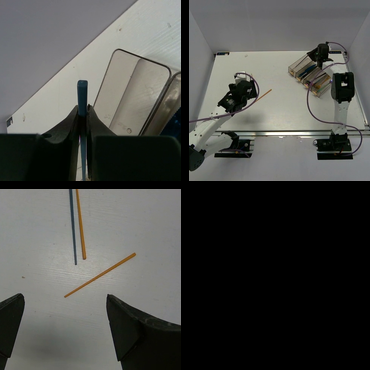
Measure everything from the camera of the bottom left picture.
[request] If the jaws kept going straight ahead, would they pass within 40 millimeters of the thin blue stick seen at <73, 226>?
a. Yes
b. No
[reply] b.
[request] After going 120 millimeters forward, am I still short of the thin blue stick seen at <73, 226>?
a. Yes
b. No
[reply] a.
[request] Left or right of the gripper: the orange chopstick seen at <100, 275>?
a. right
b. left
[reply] a.
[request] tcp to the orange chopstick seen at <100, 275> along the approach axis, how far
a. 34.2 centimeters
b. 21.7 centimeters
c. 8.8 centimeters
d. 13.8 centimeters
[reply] d.
